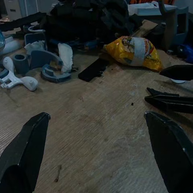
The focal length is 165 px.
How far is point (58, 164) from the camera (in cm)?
17.8
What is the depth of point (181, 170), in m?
0.07
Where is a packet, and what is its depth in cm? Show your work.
Position in the image: (133, 51)
Edges: (103, 45), (159, 56)
Size in pixels = sqrt((159 - 103)**2 + (56 - 45)**2) = 57 px
Physical size ~ 11.9 cm
Depth = focal length * physical size / size in pixels = 165 * 11.9 / 57 = 34.4 cm
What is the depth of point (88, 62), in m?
0.36
